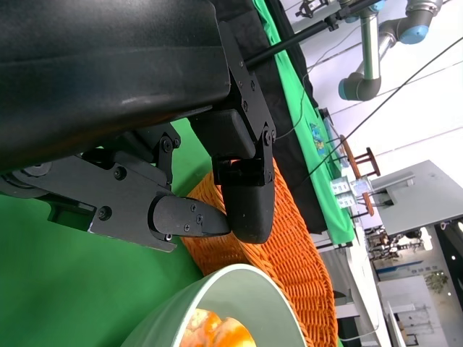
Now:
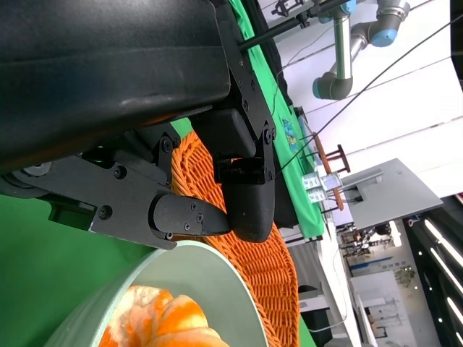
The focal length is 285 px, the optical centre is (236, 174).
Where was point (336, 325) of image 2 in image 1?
[366, 335]
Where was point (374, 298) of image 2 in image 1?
[403, 304]
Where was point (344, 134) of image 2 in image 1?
[374, 136]
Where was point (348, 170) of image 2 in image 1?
[378, 174]
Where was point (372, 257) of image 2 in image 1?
[401, 261]
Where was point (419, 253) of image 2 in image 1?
[453, 257]
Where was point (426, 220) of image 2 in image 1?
[459, 223]
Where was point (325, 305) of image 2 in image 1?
[355, 313]
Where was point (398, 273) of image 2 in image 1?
[430, 278]
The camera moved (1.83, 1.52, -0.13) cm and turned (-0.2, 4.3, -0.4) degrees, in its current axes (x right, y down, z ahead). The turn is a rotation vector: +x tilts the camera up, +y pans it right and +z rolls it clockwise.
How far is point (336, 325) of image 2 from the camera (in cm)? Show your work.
In image 1: (366, 335)
Lens distortion: small
Corrected for the turn = (366, 335) rotated by (0.2, -4.3, 0.4) degrees = (340, 330)
Disparity in y = 330 − 325 = 5 px, too small to triangulate
Depth by eye ≈ 109.6 cm
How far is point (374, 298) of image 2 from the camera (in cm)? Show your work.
In image 1: (403, 304)
Lens distortion: small
Corrected for the turn = (403, 304) rotated by (0.2, -4.3, 0.4) degrees = (374, 299)
Disparity in y = 299 − 298 = 1 px, too small to triangulate
Depth by eye ≈ 521.9 cm
